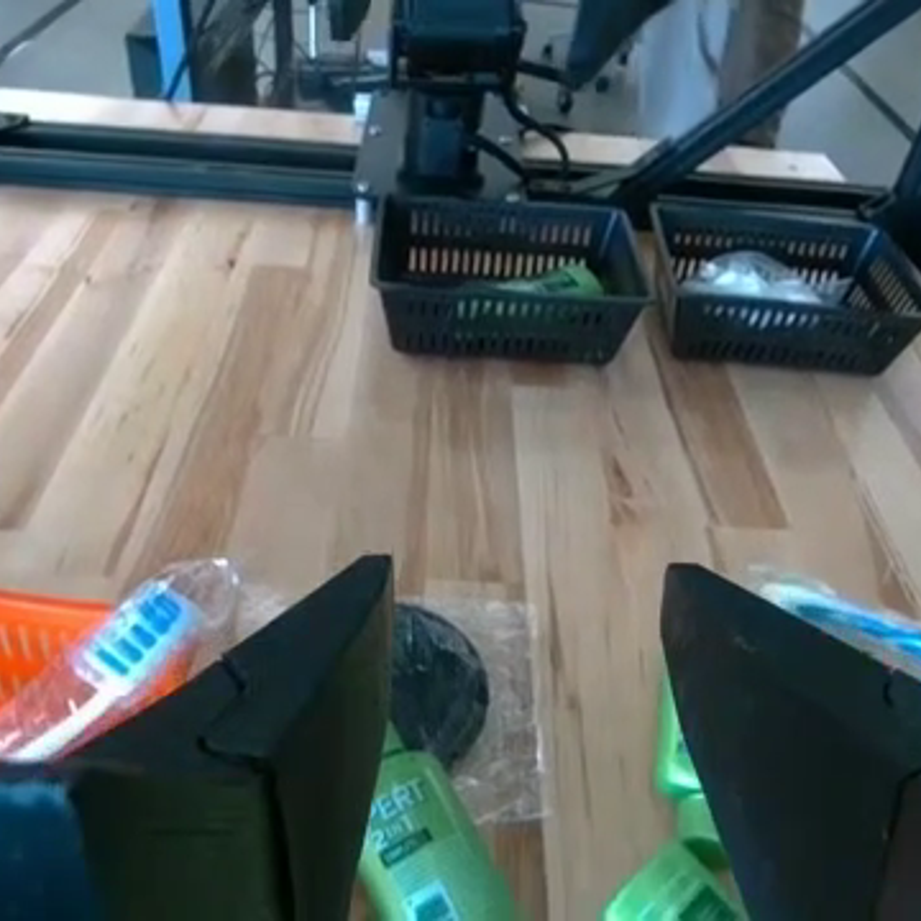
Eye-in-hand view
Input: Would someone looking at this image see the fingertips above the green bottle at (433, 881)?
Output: Yes.
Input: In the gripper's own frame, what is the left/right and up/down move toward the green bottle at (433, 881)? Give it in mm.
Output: Move the gripper 18 mm to the left and 146 mm down.
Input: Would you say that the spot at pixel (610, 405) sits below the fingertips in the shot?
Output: No.
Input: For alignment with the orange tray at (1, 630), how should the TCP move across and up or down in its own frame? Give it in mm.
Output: To center the orange tray at (1, 630) on the tool axis, the gripper moves 164 mm to the left and 91 mm down.
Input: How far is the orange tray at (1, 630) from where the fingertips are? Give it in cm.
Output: Around 23.7 cm to the orange tray at (1, 630).
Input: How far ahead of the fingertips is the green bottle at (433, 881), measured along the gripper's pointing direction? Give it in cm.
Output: The green bottle at (433, 881) is 9.4 cm ahead.
